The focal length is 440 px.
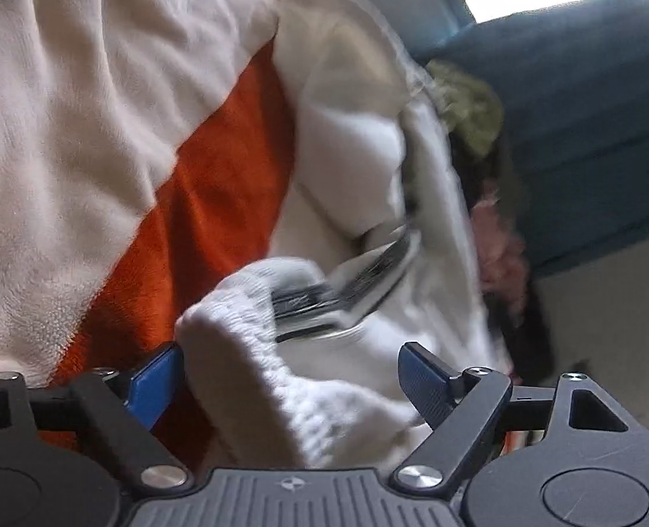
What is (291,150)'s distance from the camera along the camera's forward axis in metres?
0.309

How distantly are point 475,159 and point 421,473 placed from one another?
1.520 m

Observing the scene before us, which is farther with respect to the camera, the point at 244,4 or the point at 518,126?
the point at 518,126

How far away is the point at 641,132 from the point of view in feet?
5.163

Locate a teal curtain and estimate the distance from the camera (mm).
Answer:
[611,100], 1497 mm

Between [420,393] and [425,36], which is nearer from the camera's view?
[420,393]

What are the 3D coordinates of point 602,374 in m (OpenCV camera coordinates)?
(1.291, 0.522, 1.687)

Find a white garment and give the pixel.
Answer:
(347, 140)

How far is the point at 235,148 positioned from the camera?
0.797 ft

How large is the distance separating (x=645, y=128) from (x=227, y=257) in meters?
2.124

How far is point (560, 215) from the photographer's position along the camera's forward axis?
1959mm

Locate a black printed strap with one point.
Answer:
[347, 288]

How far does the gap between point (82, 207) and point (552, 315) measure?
2.352 m

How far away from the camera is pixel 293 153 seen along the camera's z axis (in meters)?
0.310

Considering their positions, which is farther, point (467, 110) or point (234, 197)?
point (467, 110)

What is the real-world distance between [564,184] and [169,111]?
2058 mm

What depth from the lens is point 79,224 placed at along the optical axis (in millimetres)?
140

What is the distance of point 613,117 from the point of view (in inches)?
61.13

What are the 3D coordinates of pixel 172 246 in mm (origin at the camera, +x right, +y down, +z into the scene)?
(-67, -7, 186)

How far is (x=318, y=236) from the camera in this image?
0.306 metres
